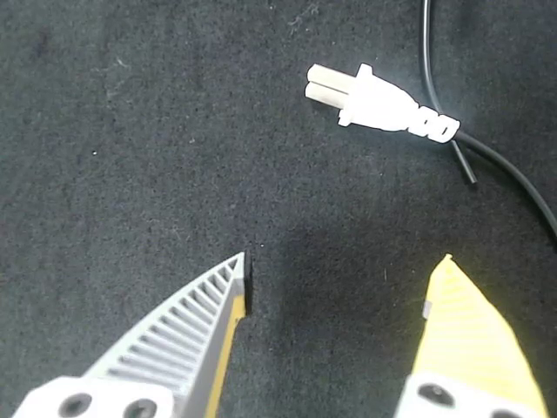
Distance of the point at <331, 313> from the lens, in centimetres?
Approx. 14.6 centimetres.

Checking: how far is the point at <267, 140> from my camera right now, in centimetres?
Approx. 15.2 centimetres.

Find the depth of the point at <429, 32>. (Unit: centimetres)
Approx. 14.9 centimetres.

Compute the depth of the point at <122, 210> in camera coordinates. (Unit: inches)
Approx. 6.1 inches.

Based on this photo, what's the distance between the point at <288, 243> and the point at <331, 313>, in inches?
Approx. 1.2 inches.

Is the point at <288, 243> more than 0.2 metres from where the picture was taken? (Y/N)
N.

